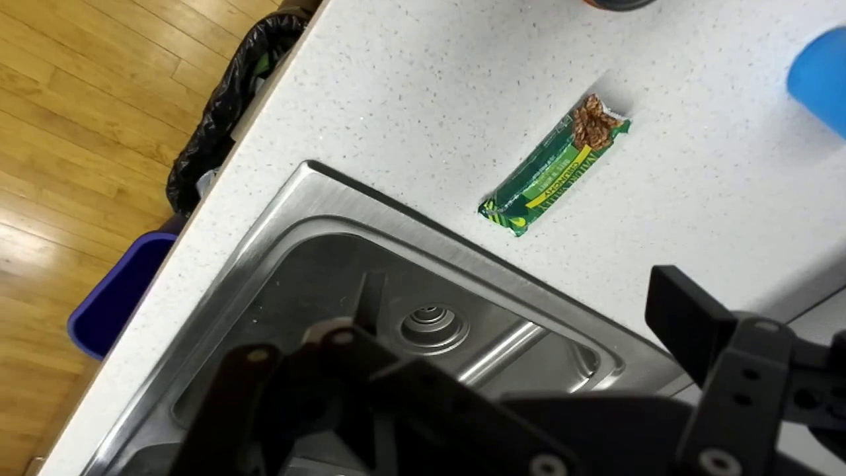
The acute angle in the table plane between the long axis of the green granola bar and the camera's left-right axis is 50 degrees.
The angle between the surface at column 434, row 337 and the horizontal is 31 degrees.
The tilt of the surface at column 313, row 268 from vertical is 70 degrees.
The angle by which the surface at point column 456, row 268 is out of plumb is 79 degrees.
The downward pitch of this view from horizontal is 50 degrees.
